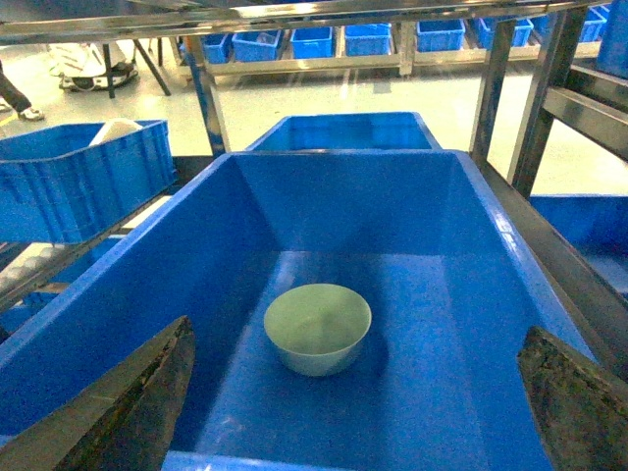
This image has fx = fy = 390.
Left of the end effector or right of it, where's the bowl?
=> The answer is left.
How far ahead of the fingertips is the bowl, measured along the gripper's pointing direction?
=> About 302mm, forward only.
